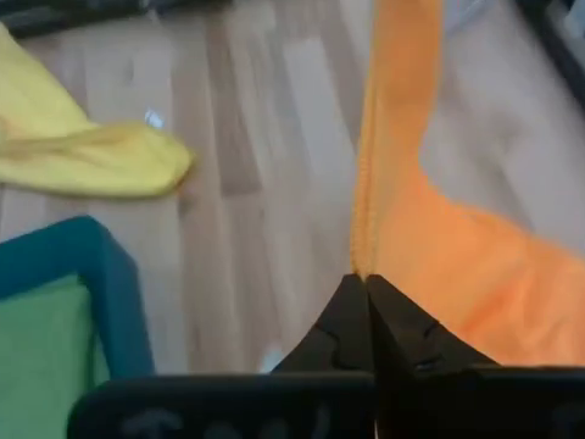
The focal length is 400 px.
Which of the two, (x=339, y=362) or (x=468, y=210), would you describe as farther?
(x=468, y=210)

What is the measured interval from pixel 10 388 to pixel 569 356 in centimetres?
40.9

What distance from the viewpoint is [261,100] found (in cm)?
42.7

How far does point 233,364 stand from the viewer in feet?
1.038

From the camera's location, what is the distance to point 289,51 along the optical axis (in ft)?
1.479

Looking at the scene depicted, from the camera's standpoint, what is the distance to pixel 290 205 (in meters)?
0.369

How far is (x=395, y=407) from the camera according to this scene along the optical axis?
0.072m

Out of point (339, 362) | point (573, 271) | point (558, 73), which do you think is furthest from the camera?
point (558, 73)

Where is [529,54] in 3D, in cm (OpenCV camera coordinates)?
(25.2, -17.6, 40.2)

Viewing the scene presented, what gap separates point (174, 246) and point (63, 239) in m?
0.086

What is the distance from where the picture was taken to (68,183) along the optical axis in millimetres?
399

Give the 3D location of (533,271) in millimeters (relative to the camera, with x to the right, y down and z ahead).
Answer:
(187, 40, 293)

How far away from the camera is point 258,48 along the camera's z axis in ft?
1.509

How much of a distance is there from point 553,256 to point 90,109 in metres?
0.483

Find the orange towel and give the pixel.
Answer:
(360, 264)

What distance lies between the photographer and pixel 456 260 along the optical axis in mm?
300

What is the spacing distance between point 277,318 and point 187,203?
14.4 cm

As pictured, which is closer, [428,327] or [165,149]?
[428,327]
